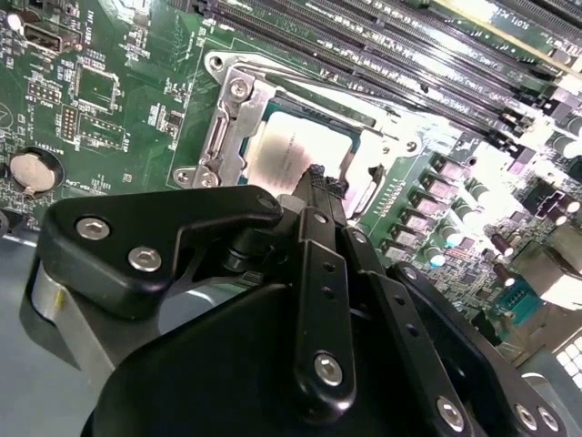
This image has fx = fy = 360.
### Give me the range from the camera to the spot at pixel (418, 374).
69 mm.

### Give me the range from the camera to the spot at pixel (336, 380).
62 mm.

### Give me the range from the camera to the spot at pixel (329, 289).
83 mm.

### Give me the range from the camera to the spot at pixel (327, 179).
156 mm.

